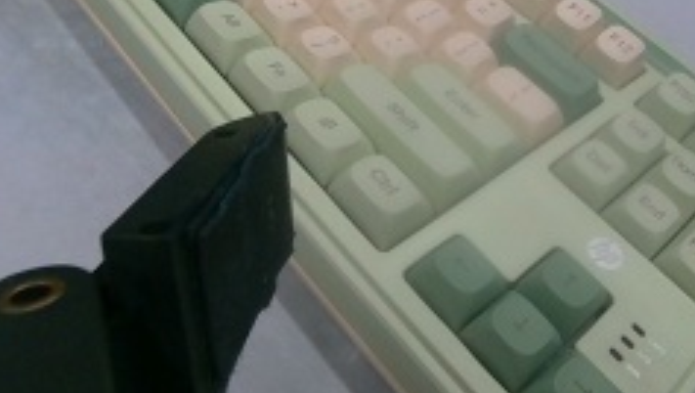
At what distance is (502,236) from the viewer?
0.539ft

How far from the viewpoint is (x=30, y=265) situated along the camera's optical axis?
0.17m

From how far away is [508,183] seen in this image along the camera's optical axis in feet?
0.57

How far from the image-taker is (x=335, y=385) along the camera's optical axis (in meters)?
0.16

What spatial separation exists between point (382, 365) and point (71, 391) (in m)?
0.10

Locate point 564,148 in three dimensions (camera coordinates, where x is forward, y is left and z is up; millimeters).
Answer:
(183, -65, 14)

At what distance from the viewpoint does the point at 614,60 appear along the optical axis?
7.73 inches

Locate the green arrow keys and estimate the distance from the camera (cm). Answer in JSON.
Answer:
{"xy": [523, 335], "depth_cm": 14.1}

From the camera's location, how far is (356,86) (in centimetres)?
18.0

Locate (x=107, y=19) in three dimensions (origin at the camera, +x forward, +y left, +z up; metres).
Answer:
(0.208, 0.074, 0.056)

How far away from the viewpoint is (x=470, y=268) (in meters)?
0.15

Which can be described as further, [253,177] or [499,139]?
[499,139]

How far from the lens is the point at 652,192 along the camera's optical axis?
0.555ft

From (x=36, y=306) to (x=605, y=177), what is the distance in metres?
0.14

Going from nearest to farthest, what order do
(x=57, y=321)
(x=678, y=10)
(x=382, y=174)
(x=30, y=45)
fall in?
(x=57, y=321)
(x=382, y=174)
(x=30, y=45)
(x=678, y=10)

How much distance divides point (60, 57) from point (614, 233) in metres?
0.17

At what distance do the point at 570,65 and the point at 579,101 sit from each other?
0.01 m

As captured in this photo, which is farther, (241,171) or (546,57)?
(546,57)
